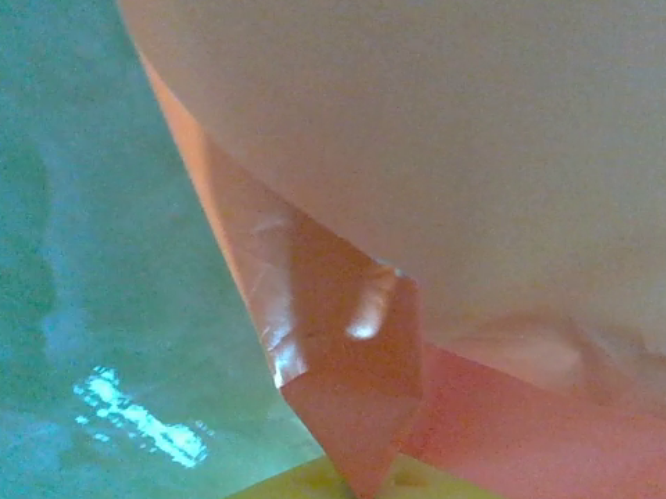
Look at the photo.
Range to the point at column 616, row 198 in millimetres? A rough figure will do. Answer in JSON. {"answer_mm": 104}
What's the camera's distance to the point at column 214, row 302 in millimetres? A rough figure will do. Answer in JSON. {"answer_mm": 85}
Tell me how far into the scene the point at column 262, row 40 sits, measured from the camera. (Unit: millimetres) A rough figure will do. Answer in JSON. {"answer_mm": 73}
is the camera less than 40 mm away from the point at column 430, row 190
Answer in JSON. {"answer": false}
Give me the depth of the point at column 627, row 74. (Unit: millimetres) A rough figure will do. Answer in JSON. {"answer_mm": 94}
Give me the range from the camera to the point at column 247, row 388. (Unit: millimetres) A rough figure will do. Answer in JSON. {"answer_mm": 94}
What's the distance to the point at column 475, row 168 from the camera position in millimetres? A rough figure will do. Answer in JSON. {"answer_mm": 91}
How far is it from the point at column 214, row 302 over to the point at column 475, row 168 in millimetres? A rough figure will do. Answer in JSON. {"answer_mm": 48}
